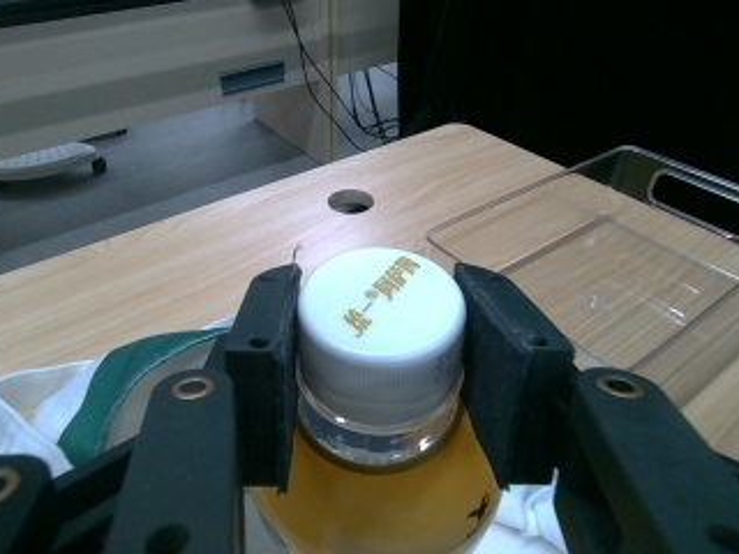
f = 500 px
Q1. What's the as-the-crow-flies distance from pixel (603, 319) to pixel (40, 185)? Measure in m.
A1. roughly 1.947 m

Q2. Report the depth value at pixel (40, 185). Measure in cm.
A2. Maybe 172.7 cm.

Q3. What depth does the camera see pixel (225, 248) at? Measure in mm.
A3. It's roughly 470 mm from the lens.

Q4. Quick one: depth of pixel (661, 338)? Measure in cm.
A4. About 40.0 cm.

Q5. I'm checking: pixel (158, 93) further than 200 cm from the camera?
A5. No

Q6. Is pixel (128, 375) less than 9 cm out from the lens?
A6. No

